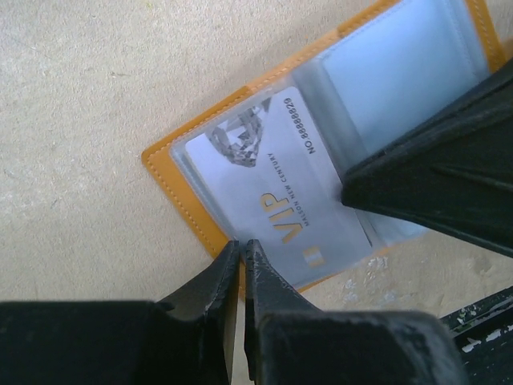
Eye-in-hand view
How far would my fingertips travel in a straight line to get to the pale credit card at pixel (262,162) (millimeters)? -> 41mm
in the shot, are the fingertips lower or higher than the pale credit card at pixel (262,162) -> lower
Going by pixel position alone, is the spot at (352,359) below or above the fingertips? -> below
